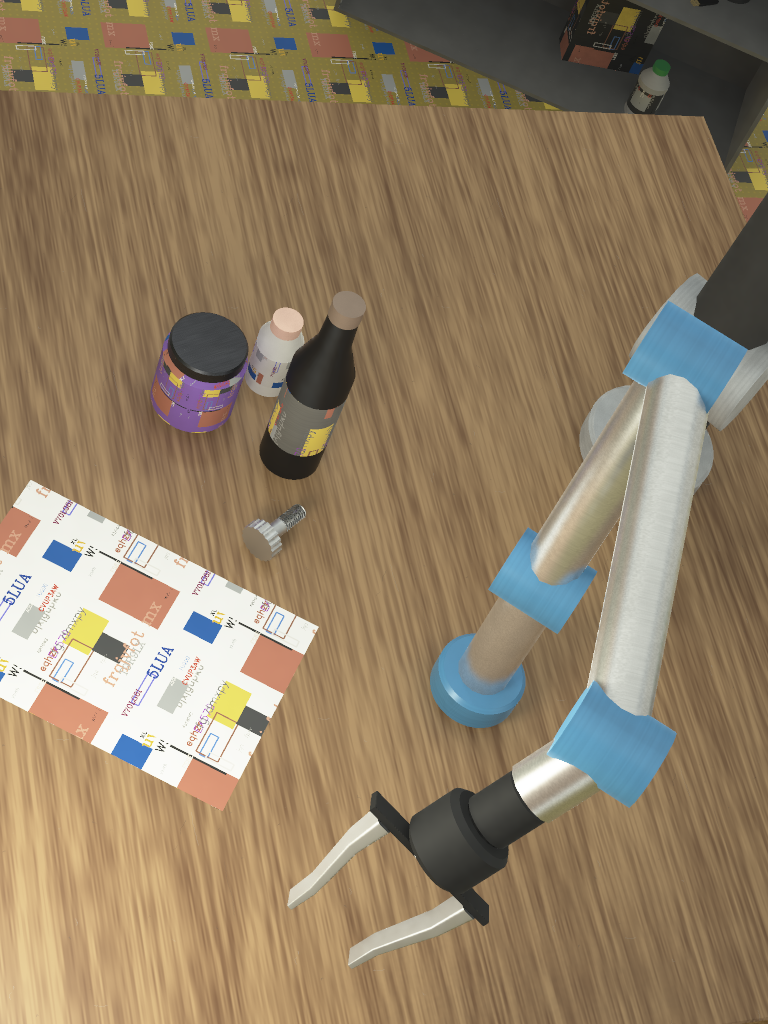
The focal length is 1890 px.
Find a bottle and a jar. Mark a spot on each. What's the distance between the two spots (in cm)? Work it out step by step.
Bottle: at (313, 393), depth: about 170.1 cm
Jar: at (199, 372), depth: about 173.4 cm
Offset in the image plane: about 10.8 cm
Depth offset = 173.4 - 170.1 = 3.3 cm
Total distance = sqrt(offset in the image plane^2 + depth offset^2) = sqrt(10.8^2 + 3.3^2) = 11.3 cm
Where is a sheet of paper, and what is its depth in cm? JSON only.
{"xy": [138, 646], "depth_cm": 166.7}
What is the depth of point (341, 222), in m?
2.014
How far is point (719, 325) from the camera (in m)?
1.739
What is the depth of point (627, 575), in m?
1.341
